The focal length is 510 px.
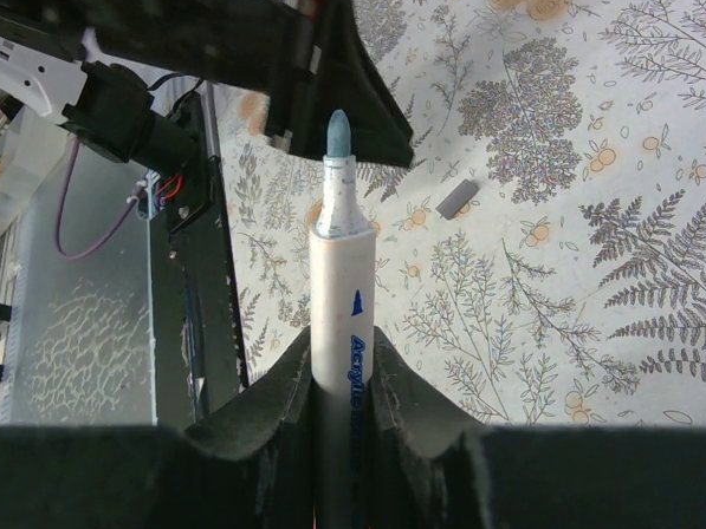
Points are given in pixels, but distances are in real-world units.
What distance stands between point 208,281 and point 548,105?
0.351 metres

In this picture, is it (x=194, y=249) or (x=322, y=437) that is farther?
(x=194, y=249)

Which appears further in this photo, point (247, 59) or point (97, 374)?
point (97, 374)

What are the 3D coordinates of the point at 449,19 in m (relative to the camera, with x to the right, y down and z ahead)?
(0.082, -0.208, 0.436)

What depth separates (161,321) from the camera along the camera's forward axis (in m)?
0.548

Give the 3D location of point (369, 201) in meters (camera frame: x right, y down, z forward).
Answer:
(0.014, -0.052, 0.425)

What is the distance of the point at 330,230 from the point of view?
8.9 centimetres

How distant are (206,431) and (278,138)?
0.261 m

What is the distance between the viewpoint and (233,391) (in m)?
0.449

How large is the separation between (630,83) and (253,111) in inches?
15.14

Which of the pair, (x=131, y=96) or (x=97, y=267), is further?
(x=97, y=267)

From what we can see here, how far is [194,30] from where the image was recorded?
0.920 ft

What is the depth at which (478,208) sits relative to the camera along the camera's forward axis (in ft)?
1.184

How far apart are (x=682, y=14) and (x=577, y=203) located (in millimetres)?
132

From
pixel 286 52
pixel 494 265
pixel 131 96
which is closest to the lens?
pixel 286 52

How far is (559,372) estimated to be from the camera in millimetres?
294

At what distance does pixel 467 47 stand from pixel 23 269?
0.809 m

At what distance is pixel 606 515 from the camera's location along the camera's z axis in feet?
0.099

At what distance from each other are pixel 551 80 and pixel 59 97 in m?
0.435

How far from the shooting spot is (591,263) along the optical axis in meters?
0.303

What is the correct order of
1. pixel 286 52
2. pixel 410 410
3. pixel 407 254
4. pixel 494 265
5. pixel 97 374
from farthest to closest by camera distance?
pixel 97 374
pixel 407 254
pixel 494 265
pixel 286 52
pixel 410 410

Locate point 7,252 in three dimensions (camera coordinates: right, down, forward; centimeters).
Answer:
(-64.0, -2.3, 93.1)

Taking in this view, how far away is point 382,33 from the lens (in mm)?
483
